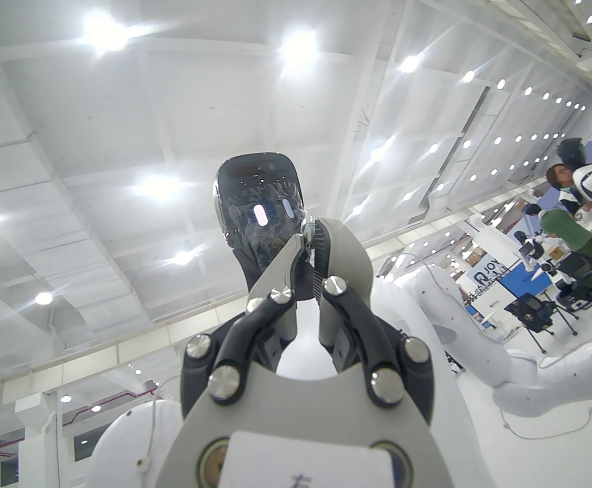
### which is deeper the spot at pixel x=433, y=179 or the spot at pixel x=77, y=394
The spot at pixel x=433, y=179.

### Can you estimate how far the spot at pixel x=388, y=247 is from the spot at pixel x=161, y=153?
Approx. 470 cm.

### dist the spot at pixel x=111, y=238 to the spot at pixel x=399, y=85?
Approx. 469 cm.

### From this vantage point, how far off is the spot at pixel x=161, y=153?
Approx. 261 cm.

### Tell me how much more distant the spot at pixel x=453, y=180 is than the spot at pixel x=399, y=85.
Approx. 191 cm.

